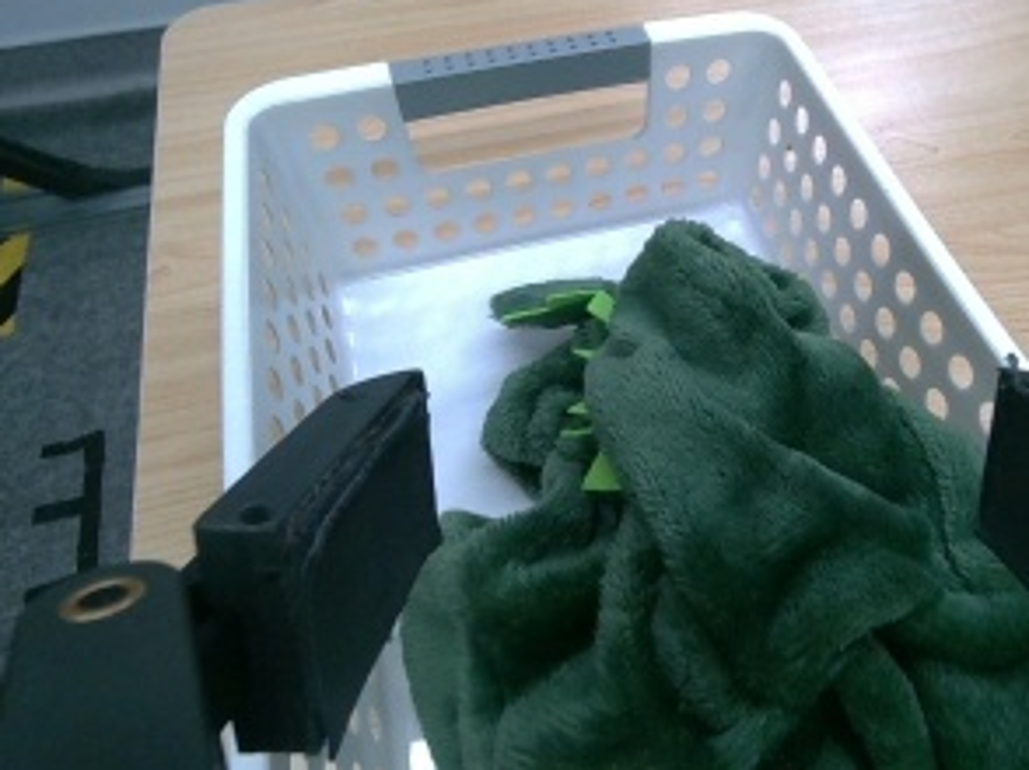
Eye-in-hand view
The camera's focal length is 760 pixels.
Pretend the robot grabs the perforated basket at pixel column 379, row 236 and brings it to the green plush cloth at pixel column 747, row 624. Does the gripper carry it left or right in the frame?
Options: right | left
right
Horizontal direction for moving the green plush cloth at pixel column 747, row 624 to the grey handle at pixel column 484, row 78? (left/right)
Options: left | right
left
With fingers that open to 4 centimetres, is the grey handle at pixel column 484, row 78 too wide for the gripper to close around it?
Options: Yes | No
No
